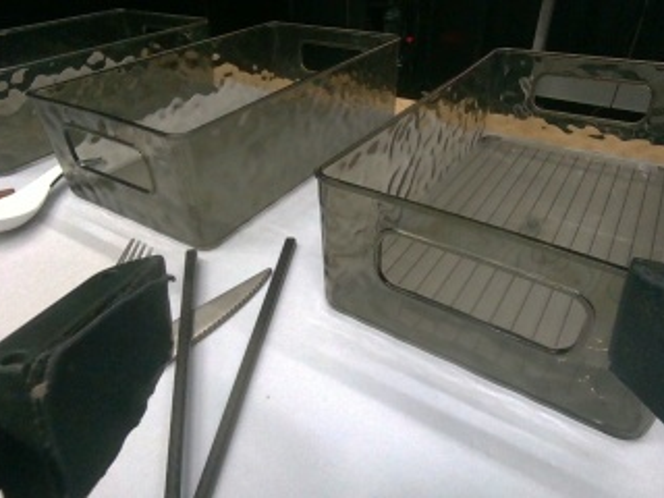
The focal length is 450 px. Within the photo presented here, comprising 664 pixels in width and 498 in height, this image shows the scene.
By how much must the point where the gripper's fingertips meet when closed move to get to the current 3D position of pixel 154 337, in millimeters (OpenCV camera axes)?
(-42, 8, -35)

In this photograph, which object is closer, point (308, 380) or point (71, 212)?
point (308, 380)

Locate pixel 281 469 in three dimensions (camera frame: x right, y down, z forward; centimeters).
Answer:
(-1.9, 8.3, 16.9)

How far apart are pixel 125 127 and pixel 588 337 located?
0.246 metres

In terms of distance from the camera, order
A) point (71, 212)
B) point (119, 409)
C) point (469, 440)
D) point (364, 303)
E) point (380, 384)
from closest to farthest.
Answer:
point (119, 409) → point (469, 440) → point (380, 384) → point (364, 303) → point (71, 212)

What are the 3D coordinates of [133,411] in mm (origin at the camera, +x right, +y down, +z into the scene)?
(-31, 26, 72)

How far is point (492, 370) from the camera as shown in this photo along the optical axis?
0.626 ft

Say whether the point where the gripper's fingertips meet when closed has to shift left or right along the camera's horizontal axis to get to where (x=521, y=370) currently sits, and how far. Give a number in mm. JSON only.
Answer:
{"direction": "right", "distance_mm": 66}

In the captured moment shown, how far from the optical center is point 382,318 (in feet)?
0.707

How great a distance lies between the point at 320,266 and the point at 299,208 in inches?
2.64

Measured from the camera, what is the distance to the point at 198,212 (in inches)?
10.43

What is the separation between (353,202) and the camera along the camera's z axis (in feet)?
0.607

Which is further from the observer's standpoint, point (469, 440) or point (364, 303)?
point (364, 303)

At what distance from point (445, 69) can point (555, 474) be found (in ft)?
6.421

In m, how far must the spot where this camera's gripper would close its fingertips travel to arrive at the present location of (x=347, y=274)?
0.101

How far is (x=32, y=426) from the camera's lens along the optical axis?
0.175 feet

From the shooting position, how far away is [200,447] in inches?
7.01

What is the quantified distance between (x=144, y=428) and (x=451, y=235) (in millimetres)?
145

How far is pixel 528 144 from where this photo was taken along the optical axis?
1.250ft

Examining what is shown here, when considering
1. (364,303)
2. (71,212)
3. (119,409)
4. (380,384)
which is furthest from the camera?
(71,212)

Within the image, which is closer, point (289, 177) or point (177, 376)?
point (177, 376)

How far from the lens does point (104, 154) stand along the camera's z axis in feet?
1.125

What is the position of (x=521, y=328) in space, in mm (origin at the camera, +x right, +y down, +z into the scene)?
(92, 39, 215)

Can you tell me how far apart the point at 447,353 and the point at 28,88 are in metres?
0.380

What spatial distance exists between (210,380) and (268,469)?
5.2 centimetres

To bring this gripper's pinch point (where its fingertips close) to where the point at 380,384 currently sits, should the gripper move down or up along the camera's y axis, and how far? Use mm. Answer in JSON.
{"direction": "down", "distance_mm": 53}

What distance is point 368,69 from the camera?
0.365 metres
